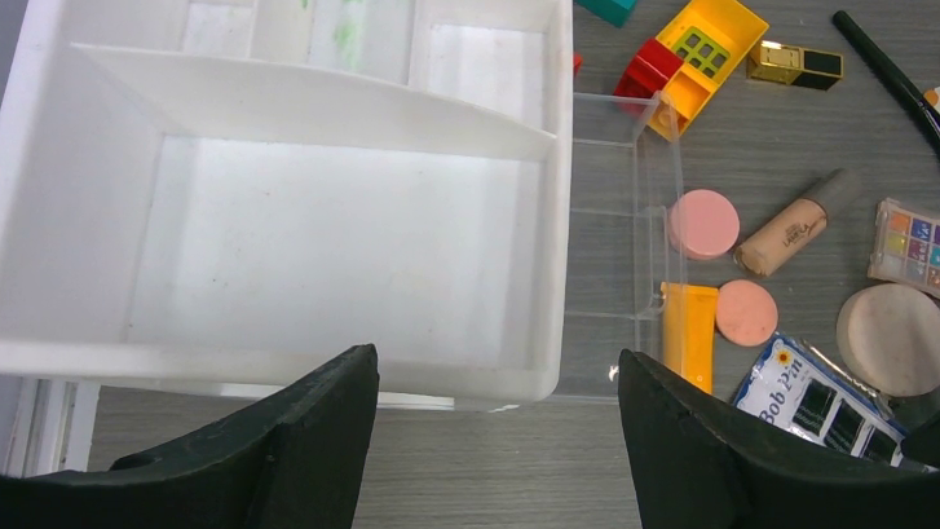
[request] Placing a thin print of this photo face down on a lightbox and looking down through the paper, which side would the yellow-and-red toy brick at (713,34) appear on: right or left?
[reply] left
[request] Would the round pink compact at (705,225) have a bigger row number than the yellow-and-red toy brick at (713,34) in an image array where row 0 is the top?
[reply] yes
